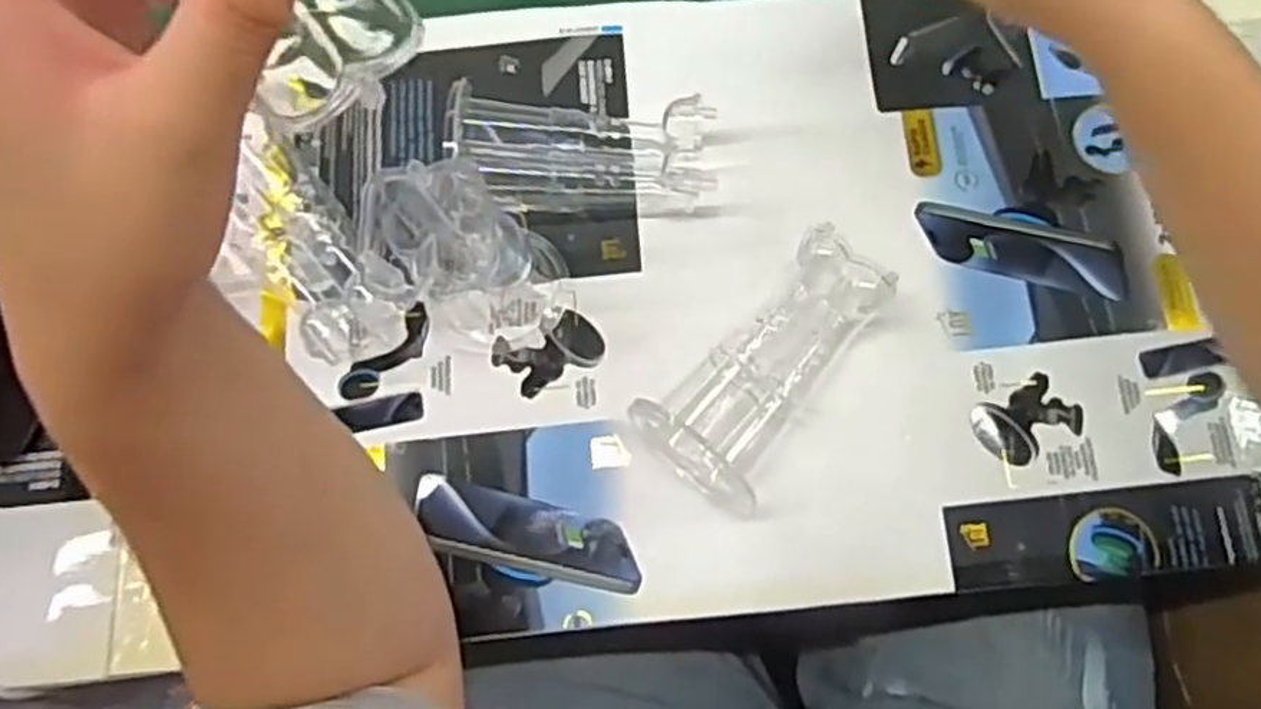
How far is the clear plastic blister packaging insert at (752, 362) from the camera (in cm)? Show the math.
Edge pixels: (851, 248), (677, 478)
Real size ≈ 14.1 cm
Apparent size = sqrt((851 - 677)^2 + (478 - 248)^2) = 288 px
Focal length ≈ 900 px
Depth = focal length * real size / apparent size = 900 * 14.1 / 288 = 44.1 cm
